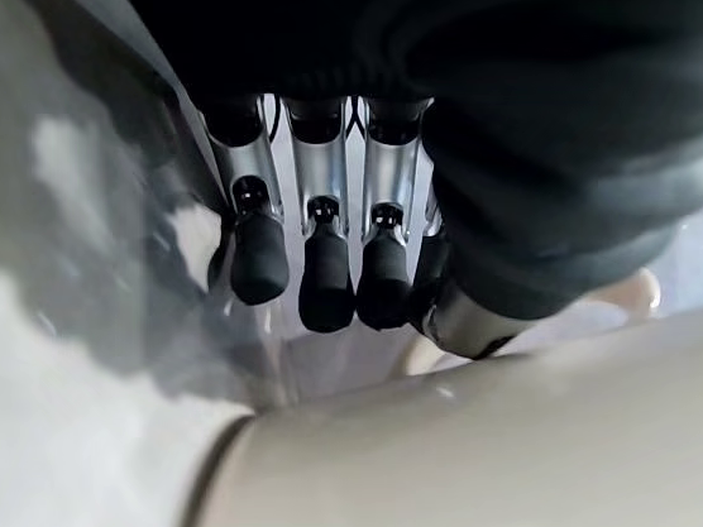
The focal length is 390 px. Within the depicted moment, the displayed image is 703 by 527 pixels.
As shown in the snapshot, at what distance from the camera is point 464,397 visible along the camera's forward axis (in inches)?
3.20

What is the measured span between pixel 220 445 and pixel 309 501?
0.088 ft

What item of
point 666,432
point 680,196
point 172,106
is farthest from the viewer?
point 172,106

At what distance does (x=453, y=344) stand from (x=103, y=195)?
0.277ft

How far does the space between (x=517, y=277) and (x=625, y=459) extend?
0.042 m

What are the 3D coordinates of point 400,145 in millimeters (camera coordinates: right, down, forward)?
(14, -35, 118)

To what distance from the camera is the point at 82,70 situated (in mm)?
67

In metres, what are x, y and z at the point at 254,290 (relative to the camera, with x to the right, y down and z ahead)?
(-0.027, 0.008, 0.111)

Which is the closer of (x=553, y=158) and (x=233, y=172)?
(x=553, y=158)

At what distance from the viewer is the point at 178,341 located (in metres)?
0.082

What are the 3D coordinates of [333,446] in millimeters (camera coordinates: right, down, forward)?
(-4, 36, 77)

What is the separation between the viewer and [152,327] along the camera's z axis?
0.245 ft

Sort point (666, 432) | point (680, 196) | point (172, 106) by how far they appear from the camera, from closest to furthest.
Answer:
point (680, 196)
point (666, 432)
point (172, 106)

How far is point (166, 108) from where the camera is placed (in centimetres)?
9.7

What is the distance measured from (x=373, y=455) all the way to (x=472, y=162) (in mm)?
56

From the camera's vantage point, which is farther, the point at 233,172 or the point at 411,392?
the point at 233,172

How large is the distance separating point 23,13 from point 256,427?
8.3 cm

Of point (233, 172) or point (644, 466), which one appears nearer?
point (644, 466)

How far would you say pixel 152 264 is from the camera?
0.078 metres

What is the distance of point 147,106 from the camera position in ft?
0.287

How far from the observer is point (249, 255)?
11.2 cm

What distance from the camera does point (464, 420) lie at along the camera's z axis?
0.076m
